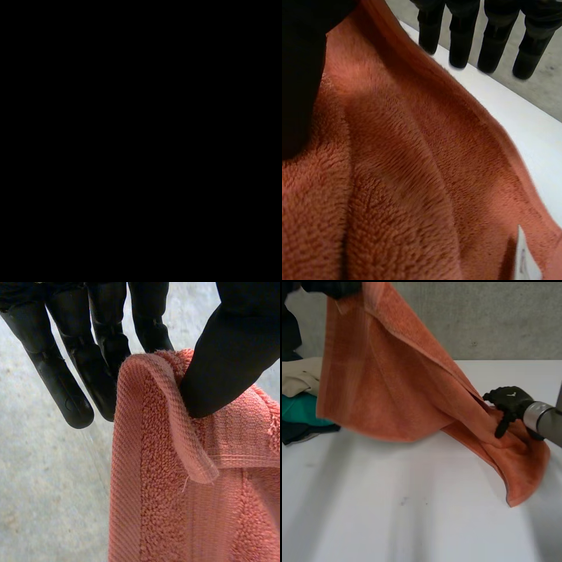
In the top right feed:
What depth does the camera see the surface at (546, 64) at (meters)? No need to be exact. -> Approximately 0.46 m
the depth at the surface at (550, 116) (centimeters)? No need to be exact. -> Approximately 47 cm
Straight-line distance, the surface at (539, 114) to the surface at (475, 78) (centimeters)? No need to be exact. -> Approximately 15 cm
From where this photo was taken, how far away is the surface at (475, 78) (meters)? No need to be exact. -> Approximately 0.47 m
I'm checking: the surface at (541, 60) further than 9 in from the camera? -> Yes
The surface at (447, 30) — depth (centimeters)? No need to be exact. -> Approximately 57 cm
